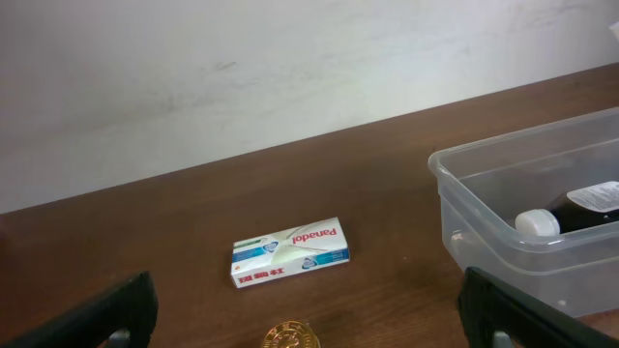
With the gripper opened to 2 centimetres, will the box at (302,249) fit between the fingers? no
